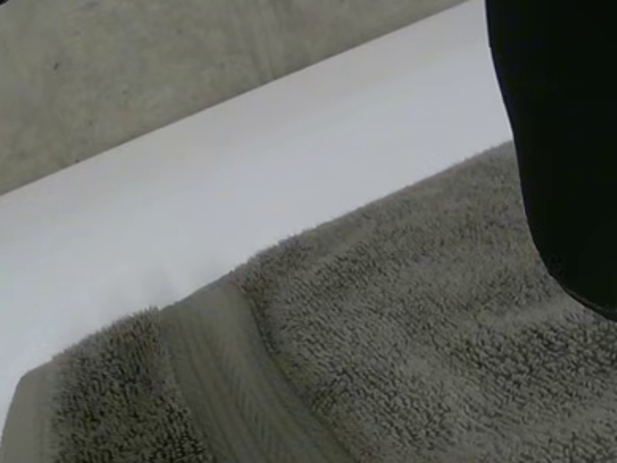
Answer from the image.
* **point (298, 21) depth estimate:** 657 mm
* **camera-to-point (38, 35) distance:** 550 mm
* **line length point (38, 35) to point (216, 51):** 175 mm
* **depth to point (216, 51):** 629 mm
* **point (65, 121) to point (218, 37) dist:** 176 mm
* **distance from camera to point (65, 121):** 586 mm
